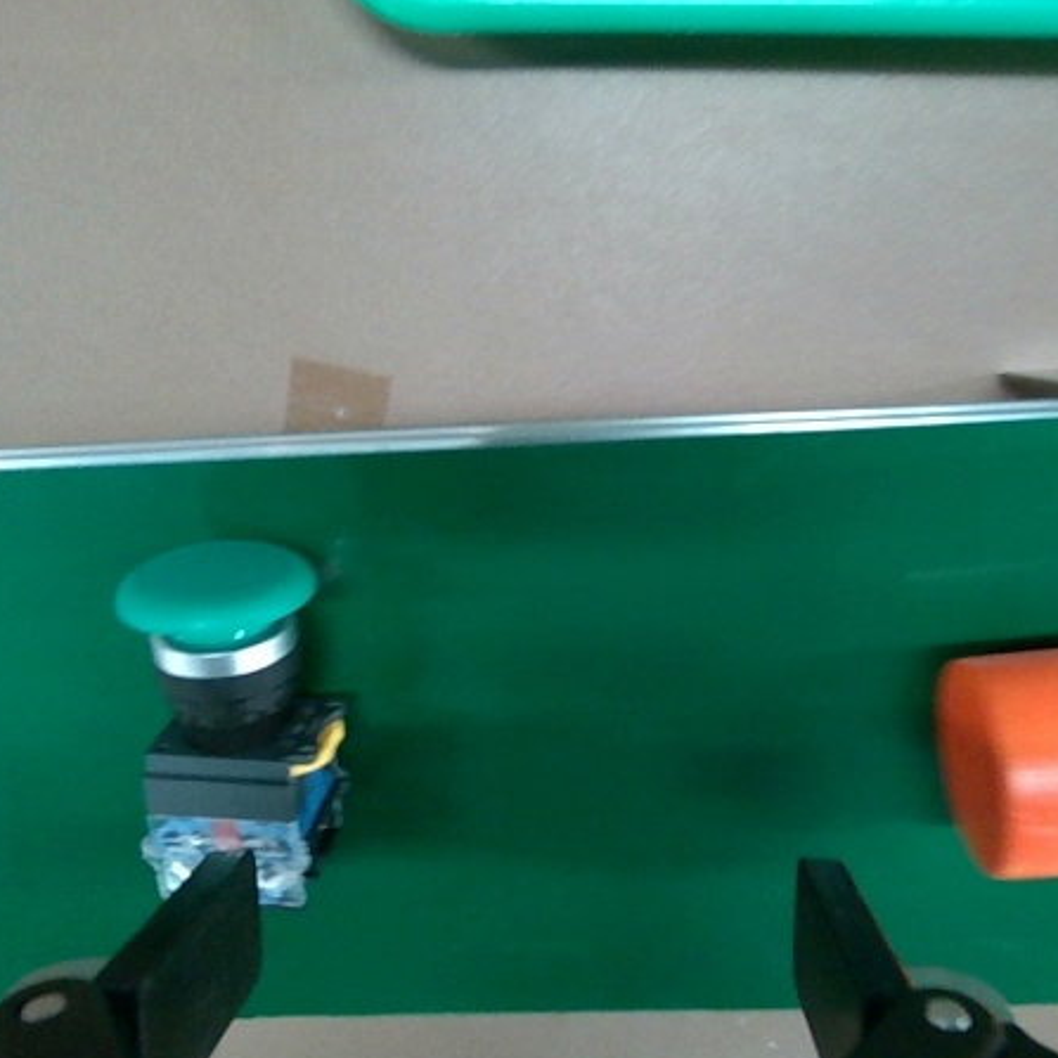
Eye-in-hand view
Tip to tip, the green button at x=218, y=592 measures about 3.9 centimeters.
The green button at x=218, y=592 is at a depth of 18.7 centimeters.
